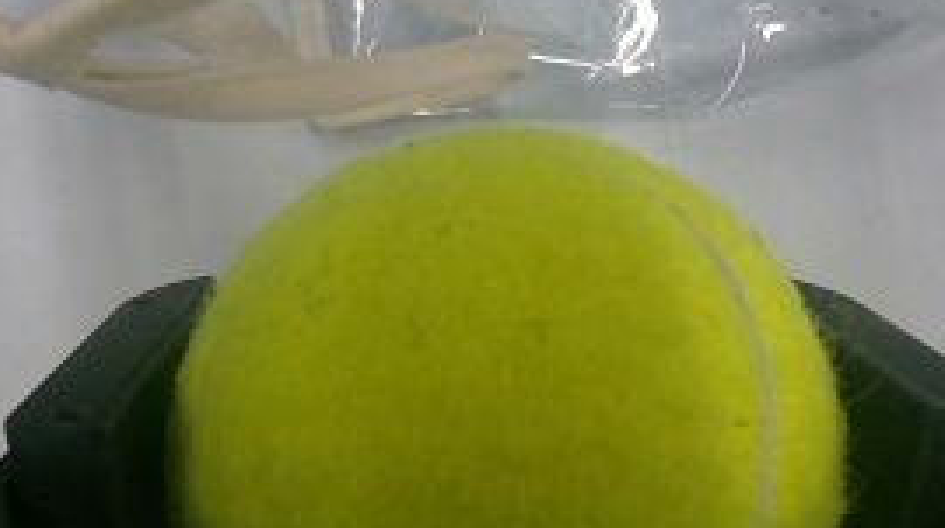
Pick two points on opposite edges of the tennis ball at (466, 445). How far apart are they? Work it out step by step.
Physical span: about 6.6 cm
Opposite edges: (176, 445), (841, 445)
Span in pixels = 841 - 176 = 665 px
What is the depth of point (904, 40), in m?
0.225
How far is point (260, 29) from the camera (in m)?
0.244
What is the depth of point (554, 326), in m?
0.066
